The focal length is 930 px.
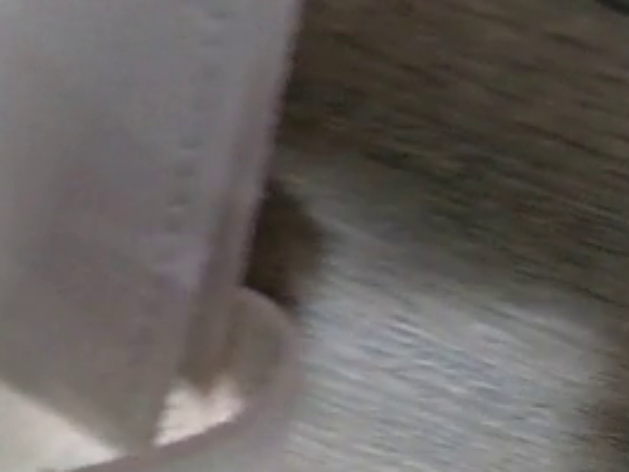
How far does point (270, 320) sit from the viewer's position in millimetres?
89

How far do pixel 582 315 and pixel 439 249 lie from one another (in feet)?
0.052

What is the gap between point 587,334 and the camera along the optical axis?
0.313 ft

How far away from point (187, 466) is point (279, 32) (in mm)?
37

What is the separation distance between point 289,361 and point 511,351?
26 mm

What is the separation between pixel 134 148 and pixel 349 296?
28 millimetres

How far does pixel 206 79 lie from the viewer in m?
0.079

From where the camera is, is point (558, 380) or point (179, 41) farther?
point (558, 380)

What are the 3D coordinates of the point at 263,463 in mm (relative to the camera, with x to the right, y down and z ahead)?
(-4, 19, 78)

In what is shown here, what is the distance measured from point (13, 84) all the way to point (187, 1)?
1.6cm

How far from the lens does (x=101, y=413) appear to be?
3.44 inches

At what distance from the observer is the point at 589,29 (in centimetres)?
8.0

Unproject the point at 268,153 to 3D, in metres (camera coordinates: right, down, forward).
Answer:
(-0.005, -0.008, 0.088)

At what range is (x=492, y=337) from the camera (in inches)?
3.80

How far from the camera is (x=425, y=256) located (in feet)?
0.304

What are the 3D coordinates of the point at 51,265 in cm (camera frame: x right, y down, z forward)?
(-2.4, 0.3, 8.3)

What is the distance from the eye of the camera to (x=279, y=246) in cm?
9.4

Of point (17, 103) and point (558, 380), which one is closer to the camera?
point (17, 103)

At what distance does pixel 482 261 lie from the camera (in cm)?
9.2

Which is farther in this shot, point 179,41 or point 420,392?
point 420,392
